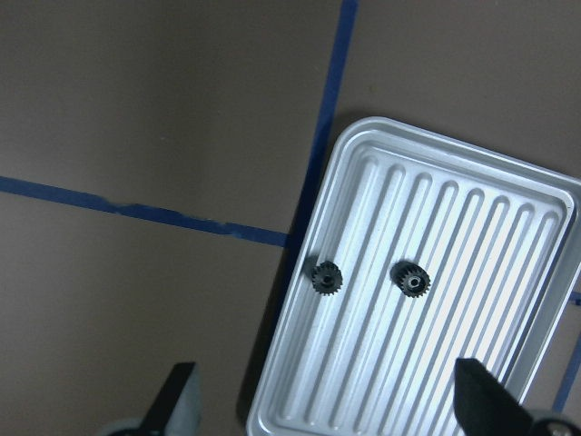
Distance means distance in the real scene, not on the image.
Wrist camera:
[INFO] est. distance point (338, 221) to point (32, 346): 23cm
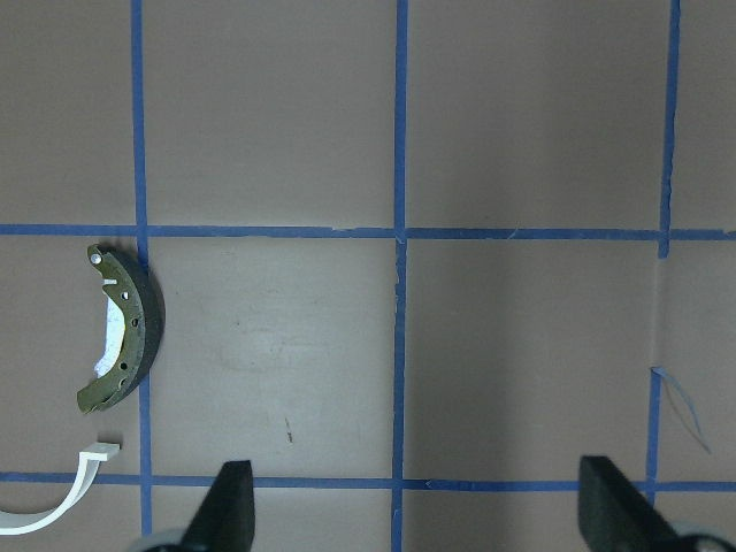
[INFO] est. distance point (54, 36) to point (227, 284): 27cm
